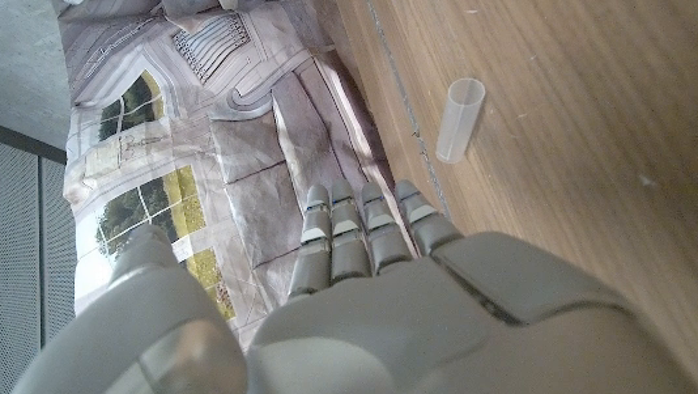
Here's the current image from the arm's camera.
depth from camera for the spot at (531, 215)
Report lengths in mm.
185
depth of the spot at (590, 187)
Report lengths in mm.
139
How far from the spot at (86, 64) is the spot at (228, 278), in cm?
74.6
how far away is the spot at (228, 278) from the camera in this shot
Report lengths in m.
0.583
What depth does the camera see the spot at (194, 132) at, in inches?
27.1
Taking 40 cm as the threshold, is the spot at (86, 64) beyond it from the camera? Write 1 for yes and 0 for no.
1
